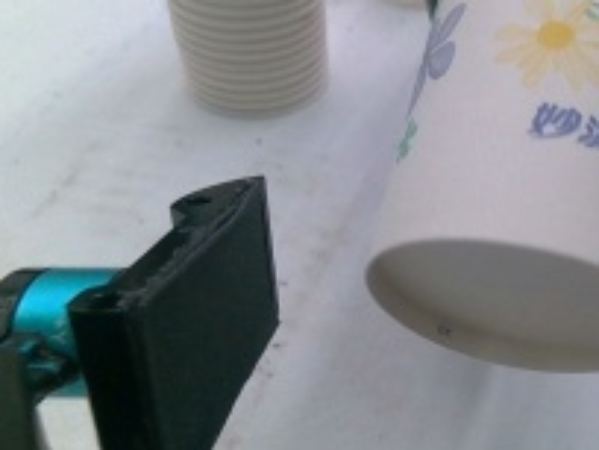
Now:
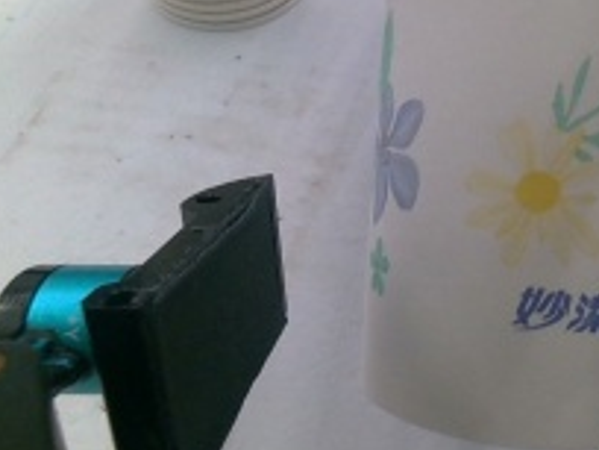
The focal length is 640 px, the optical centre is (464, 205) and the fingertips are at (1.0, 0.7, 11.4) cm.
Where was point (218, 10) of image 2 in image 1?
[245, 99]
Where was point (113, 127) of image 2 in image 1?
[139, 193]
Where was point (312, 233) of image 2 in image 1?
[314, 299]
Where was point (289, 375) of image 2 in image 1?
[278, 427]
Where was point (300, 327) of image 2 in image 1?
[293, 384]
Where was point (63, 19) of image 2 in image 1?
[104, 97]
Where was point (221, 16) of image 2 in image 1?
[247, 105]
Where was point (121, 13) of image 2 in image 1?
[157, 97]
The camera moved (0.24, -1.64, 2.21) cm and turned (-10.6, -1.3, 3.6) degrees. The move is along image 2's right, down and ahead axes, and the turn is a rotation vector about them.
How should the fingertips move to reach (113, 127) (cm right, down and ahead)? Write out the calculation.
Match in image 1: (139, 193)
Lens distortion: small
Corrected for the turn = (139, 193) rotated by (10.6, 1.3, -3.6) degrees = (148, 94)
Parallax in x = 148 - 113 = 35 px
Pixels from centre = 148 - 464 = -316 px
Depth = (focal length · move right - pixels from centre · move ahead) / parallax = (640 · 0.24 - (-316) · 2.21) / 35 = (153.6 - (-698.36)) / 35 = 851.96 / 35 = 24.3 cm
Right of the camera = (x - centre x) · depth / focal length = (113 - 464) · 24.3 / 640 = -13.3 cm
Down from the camera = (y - centre y) · depth / focal length = (127 - 205) · 24.3 / 640 = -3.0 cm
From the fingertips = (right, down, depth) - fingertips = (-13.3, -3.0, 24.3) - (1.0, 0.7, 11.4) = (-14.3, -3.7, 12.9) cm
If I closed now, would that point be between the fingertips? no
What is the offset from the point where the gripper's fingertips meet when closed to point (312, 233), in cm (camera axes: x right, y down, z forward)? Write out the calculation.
Match in image 1: (314, 299)
Lens distortion: small
Corrected for the turn = (314, 299) rotated by (10.6, 1.3, -3.6) degrees = (333, 188)
Parallax in y = 188 - 233 = -45 px
Pixels from centre = 188 - 205 = -17 px
Depth = (focal length · move down - pixels from centre · move ahead) / parallax = (640 · (-1.64) - (-17) · 2.21) / (-45) = (-1049.6 - (-37.57)) / (-45) = -1012.03 / (-45) = 22.5 cm
Right of the camera = (x - centre x) · depth / focal length = (312 - 464) · 22.5 / 640 = -5.3 cm
Down from the camera = (y - centre y) · depth / focal length = (233 - 205) · 22.5 / 640 = 1.0 cm
From the fingertips = (right, down, depth) - fingertips = (-5.3, 1.0, 22.5) - (1.0, 0.7, 11.4) = (-6.3, 0.3, 11.1) cm
If I closed now, would that point be between the fingertips? no
